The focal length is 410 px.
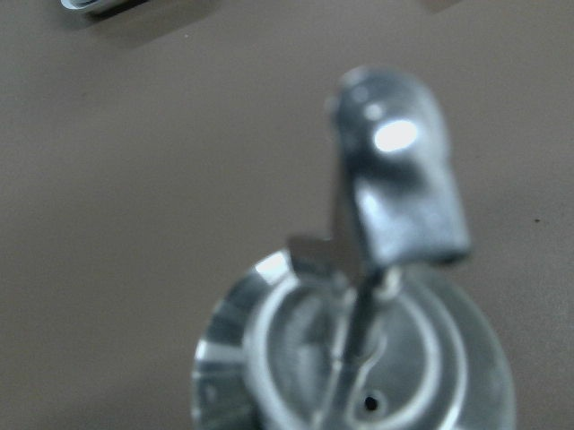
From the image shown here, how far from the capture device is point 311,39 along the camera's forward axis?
33.0 centimetres

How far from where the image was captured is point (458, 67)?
301 mm

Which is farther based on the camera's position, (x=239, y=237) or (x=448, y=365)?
(x=239, y=237)

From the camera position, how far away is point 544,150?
268 mm

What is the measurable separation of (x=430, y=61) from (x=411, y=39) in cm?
2.5

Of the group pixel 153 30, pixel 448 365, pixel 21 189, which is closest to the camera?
pixel 448 365

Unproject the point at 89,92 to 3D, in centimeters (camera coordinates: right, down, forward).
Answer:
(-16.3, -10.0, 34.1)

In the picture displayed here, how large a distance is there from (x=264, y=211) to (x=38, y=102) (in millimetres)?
223

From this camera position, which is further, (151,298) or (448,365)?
(151,298)

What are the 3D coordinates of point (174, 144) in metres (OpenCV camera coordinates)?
(-0.085, -0.052, 0.310)

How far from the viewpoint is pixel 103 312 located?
0.876 feet

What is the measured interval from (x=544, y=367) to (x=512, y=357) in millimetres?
16

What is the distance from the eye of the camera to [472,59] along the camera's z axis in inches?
11.89

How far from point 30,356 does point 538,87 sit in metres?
0.382

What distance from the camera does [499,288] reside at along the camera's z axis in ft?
0.787

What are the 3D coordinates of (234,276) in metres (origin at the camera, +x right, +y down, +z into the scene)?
(-0.034, 0.040, 0.264)

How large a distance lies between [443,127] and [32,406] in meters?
0.318

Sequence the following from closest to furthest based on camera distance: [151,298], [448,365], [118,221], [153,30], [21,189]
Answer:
[448,365] < [151,298] < [118,221] < [21,189] < [153,30]

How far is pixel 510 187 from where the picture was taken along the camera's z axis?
10.30 inches

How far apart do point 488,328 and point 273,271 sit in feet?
0.417

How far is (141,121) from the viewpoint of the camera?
0.322 meters

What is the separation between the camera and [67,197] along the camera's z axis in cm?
30.4

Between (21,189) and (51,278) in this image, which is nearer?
(51,278)
